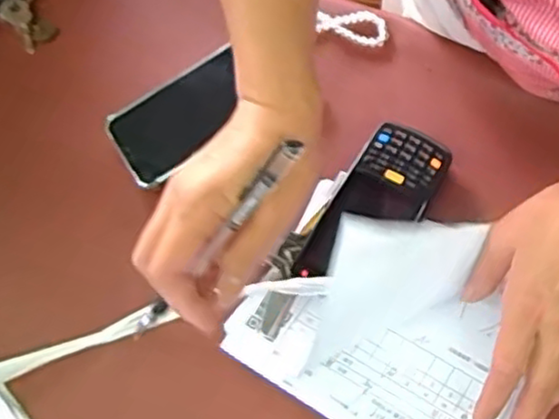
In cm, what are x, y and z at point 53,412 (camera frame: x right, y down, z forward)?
(-14.8, 14.2, 53.7)

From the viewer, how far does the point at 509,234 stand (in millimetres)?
397

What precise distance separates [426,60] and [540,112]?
0.12m

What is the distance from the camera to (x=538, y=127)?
1.621 ft

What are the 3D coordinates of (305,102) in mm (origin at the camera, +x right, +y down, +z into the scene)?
(18, -64, 411)

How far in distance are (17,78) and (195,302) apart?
341 millimetres

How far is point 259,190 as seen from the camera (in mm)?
398

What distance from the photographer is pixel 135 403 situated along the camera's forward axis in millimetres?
533

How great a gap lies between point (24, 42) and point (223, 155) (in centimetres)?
32.6

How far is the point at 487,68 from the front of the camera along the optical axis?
21.36 inches

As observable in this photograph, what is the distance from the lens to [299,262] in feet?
1.62

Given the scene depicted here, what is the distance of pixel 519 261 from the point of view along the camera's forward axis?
1.275 ft

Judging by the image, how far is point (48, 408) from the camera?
53.8 centimetres

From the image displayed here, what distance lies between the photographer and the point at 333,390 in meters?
0.48

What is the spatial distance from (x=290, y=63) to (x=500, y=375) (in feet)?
0.75

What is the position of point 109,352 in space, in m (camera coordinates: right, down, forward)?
(-0.115, 0.104, 0.546)
